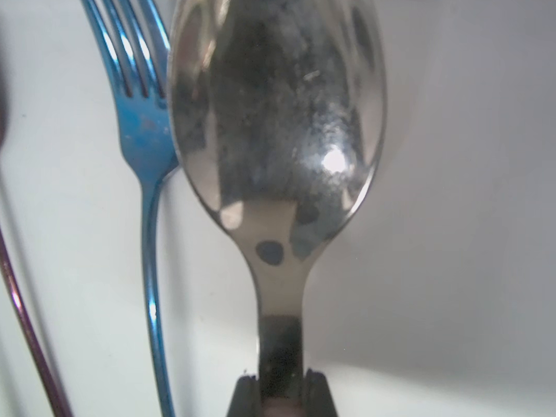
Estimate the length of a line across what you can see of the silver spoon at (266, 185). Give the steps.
True span ≈ 4.0 cm
Opposite edges: (192, 185), (368, 185)
Span in the image = 368 - 192 = 176 px
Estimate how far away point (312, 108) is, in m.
0.070
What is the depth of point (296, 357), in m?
0.084
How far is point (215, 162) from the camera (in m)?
0.078
